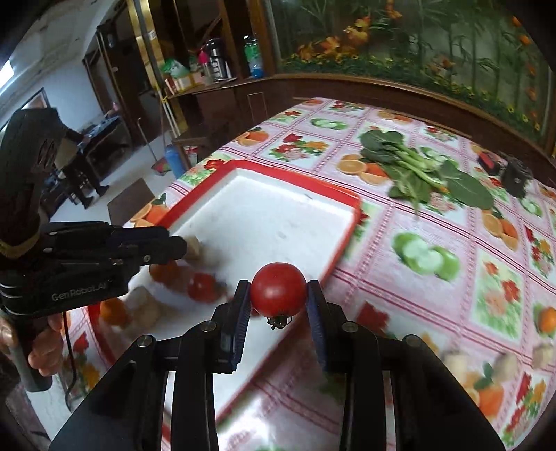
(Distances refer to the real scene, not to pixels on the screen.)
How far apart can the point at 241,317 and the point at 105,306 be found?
0.624ft

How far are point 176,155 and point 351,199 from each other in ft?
5.575

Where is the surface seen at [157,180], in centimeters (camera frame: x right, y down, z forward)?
(-118.9, -51.2, 187.7)

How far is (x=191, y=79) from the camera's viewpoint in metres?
1.380

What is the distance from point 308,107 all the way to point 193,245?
1.494ft

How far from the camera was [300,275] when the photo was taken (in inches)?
4.62

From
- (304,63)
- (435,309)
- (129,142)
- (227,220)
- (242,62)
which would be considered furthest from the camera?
(129,142)

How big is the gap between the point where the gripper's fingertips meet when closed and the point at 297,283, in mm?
22

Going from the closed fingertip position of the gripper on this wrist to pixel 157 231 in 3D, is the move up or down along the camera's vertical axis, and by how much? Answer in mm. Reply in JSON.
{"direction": "up", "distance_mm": 36}

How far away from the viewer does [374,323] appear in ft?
0.516

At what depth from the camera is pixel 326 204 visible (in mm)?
251

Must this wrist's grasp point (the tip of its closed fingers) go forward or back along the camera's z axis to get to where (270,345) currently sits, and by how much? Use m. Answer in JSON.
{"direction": "forward", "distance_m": 0.032}

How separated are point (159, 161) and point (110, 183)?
3.267ft

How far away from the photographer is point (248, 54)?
38.98 inches

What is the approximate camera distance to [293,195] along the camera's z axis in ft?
0.895

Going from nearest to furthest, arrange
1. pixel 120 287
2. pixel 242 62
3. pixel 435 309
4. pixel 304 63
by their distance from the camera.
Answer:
1. pixel 120 287
2. pixel 435 309
3. pixel 304 63
4. pixel 242 62

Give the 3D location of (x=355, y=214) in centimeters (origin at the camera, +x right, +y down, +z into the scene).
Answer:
(7.8, -1.6, 20.0)

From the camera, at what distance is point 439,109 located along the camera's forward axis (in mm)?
687

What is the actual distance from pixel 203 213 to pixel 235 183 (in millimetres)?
69

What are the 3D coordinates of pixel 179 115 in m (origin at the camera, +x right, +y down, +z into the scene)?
(-0.925, -1.112, 1.679)

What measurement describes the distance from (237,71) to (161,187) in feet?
4.051

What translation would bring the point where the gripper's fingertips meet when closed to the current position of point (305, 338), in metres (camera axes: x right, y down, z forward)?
(0.024, 0.053, 0.032)

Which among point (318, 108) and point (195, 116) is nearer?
point (318, 108)

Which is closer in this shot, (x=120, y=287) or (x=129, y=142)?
(x=120, y=287)

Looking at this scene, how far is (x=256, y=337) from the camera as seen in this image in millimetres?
166

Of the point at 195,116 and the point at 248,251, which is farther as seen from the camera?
the point at 195,116

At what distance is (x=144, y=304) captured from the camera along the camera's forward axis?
0.552ft
